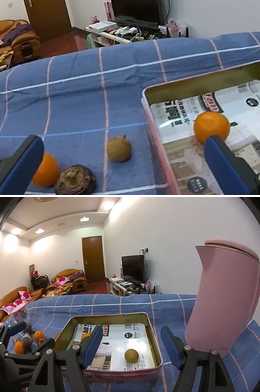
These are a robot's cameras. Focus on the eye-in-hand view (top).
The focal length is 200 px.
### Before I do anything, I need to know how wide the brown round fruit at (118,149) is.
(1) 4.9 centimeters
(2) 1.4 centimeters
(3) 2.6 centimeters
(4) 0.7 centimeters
3

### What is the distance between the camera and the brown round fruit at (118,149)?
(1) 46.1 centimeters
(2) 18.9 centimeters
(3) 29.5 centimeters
2

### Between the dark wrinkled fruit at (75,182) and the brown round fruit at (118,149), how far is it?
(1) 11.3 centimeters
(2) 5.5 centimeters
2

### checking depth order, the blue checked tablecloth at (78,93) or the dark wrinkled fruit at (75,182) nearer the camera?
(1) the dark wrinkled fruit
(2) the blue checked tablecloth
1

